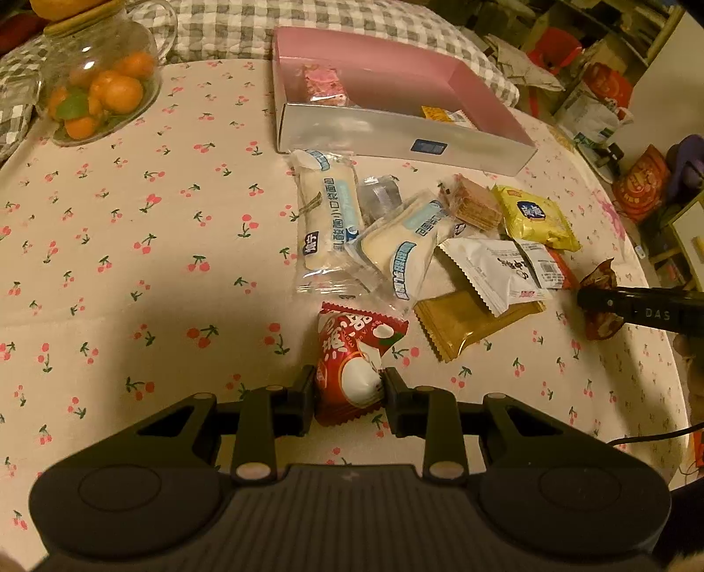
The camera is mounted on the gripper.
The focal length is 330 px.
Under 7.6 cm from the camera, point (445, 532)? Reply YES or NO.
YES
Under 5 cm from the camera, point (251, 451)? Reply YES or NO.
NO
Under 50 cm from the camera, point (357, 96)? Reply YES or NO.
YES
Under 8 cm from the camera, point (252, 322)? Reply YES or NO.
NO
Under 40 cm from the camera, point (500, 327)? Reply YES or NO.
YES
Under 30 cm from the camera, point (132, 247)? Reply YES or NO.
YES
